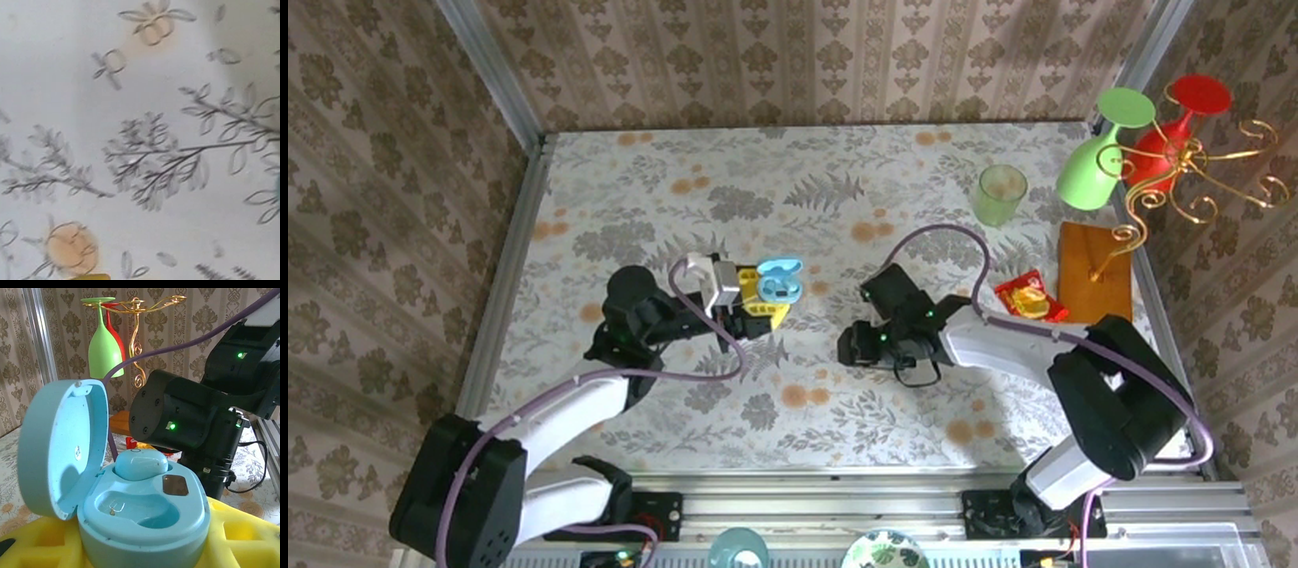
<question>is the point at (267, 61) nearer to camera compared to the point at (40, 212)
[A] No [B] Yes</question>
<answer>[B] Yes</answer>
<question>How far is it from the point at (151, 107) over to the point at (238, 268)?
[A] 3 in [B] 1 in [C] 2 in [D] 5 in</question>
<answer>[C] 2 in</answer>
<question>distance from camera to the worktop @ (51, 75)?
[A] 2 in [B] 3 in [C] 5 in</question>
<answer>[C] 5 in</answer>
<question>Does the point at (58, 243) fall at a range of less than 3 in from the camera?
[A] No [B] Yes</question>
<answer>[A] No</answer>
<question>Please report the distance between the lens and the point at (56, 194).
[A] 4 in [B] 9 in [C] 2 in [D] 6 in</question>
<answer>[D] 6 in</answer>
